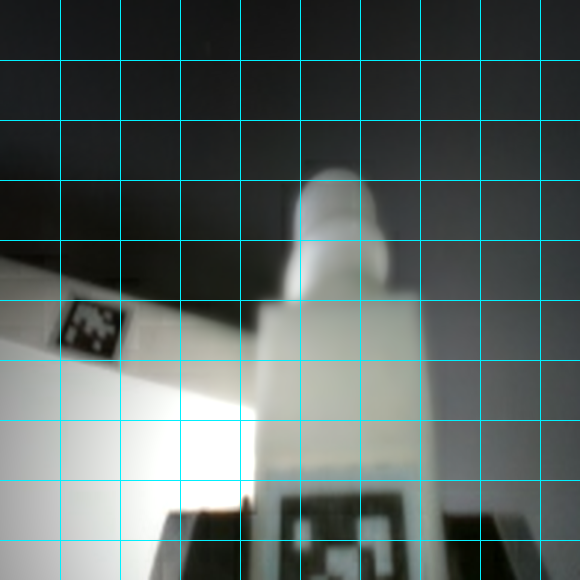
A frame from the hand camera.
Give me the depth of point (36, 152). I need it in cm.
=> 17.8 cm
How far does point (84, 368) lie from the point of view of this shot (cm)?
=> 17.0 cm
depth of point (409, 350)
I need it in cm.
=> 7.8 cm
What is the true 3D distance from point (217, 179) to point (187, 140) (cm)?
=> 1.3 cm
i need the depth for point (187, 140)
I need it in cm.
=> 17.8 cm
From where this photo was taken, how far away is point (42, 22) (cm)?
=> 16.6 cm
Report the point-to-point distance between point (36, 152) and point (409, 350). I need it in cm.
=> 15.5 cm
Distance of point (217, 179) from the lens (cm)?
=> 18.2 cm
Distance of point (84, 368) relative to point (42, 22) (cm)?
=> 6.9 cm
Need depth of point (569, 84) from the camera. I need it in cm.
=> 17.6 cm
